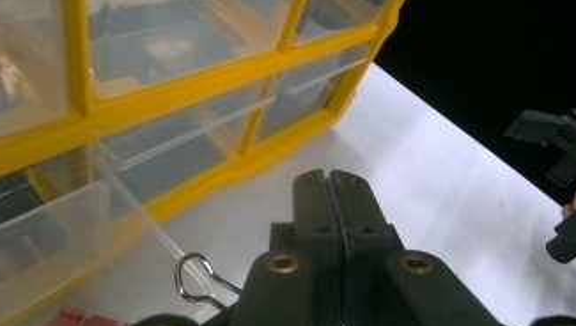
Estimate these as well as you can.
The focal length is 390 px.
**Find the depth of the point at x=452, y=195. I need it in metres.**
0.396 metres

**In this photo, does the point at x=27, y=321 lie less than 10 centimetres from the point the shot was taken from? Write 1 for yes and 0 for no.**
0

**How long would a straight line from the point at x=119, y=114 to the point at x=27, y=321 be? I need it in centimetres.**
13.0 centimetres

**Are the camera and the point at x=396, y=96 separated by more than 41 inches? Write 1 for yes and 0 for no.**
0

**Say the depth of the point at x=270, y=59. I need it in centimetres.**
22.7 centimetres

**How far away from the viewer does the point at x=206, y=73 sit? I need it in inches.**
7.8 inches

